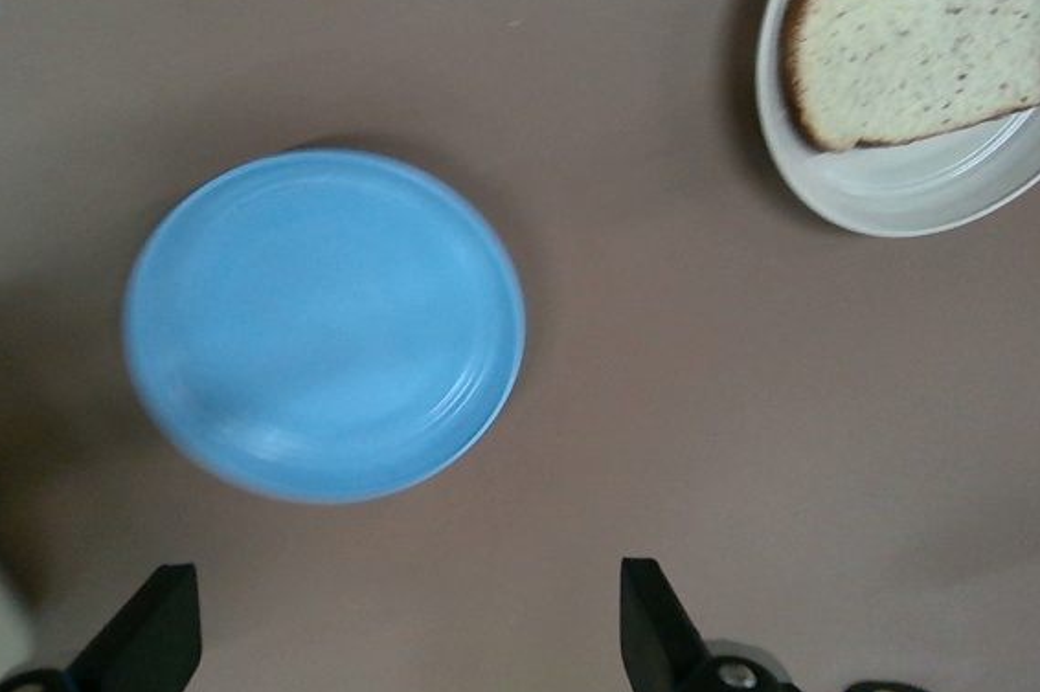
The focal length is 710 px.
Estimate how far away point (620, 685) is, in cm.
53.4
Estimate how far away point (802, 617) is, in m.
0.527
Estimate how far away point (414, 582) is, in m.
0.469
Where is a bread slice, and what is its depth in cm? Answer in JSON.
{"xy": [914, 39], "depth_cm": 34.3}
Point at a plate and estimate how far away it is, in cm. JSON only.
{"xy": [326, 305], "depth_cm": 37.5}
